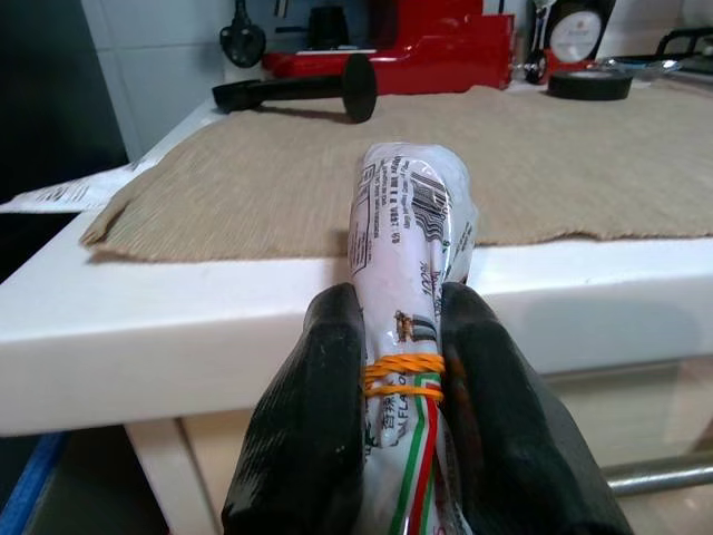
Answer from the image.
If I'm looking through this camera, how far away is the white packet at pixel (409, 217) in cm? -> 9.7 centimeters
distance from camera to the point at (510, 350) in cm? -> 6.9 centimeters
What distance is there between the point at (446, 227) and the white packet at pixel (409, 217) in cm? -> 1.0 centimeters
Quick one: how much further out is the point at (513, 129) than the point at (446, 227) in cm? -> 19.8 centimeters
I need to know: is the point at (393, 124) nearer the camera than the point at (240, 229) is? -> no
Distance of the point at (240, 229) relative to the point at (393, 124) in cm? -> 19.3 centimeters
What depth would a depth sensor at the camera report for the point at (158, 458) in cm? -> 16.3 centimeters
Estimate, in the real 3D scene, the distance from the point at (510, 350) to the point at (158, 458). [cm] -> 14.5 centimeters
